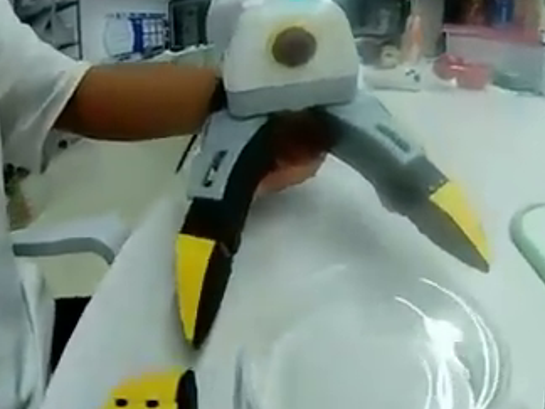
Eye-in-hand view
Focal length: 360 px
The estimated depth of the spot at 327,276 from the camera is 19.3 cm.
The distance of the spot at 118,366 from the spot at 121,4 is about 730.8 cm.
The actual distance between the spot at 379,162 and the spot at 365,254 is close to 5.7 cm.
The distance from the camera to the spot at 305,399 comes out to 12.6 cm.
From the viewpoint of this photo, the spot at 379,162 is 18.4 cm away.
